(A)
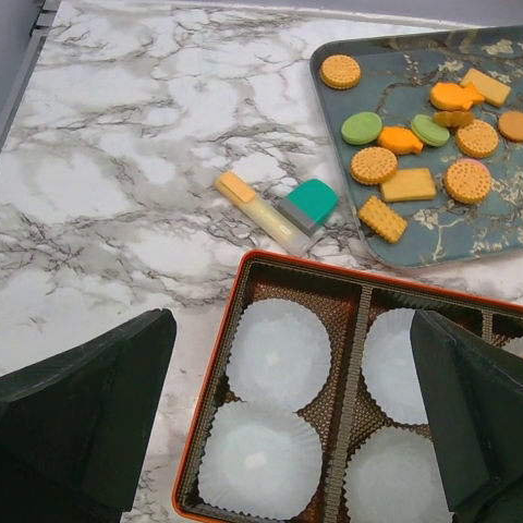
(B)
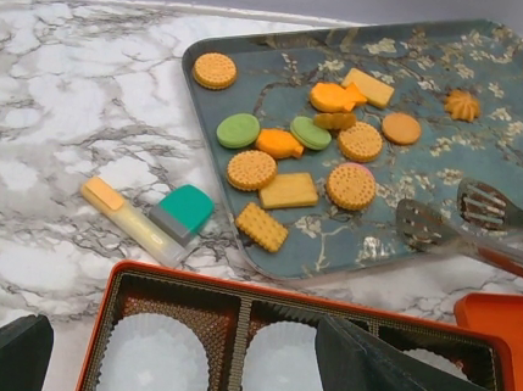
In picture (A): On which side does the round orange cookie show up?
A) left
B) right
B)
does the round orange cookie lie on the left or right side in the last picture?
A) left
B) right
B)
